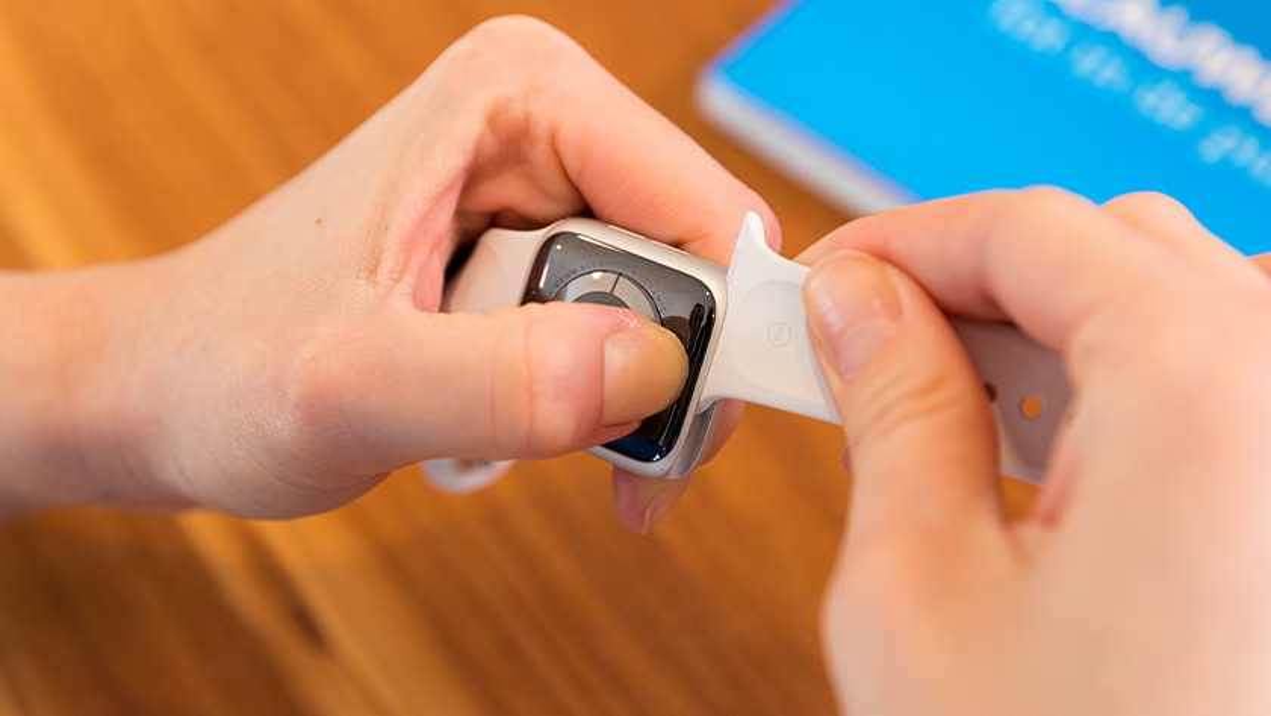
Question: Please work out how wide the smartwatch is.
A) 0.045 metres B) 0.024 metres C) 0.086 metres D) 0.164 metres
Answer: A)

